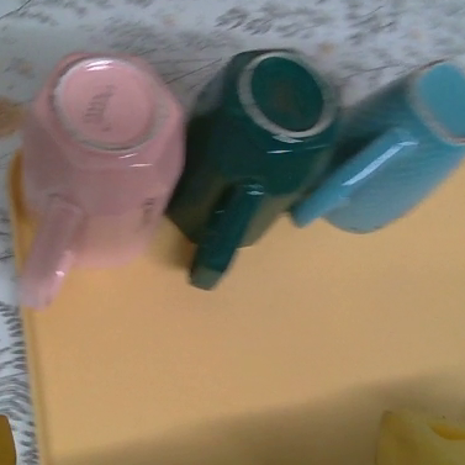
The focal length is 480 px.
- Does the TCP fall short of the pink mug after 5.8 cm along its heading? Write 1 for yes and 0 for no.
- 1
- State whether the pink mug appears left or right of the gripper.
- That's left.
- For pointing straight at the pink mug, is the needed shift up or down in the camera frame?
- Up in the wrist-cam view.
